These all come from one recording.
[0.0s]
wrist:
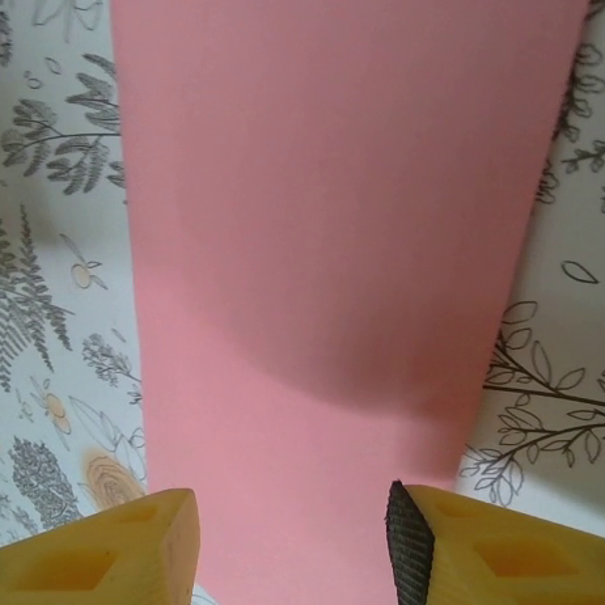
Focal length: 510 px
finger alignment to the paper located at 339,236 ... right 0.3 in, up 1.7 in
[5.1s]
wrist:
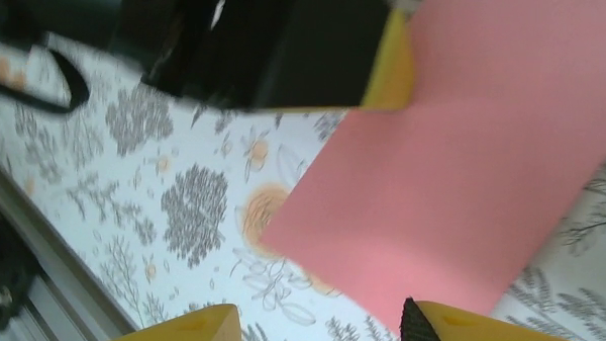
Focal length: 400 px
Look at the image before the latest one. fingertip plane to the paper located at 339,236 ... 1.1 in
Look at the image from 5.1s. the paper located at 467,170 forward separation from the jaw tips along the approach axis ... 3.3 in
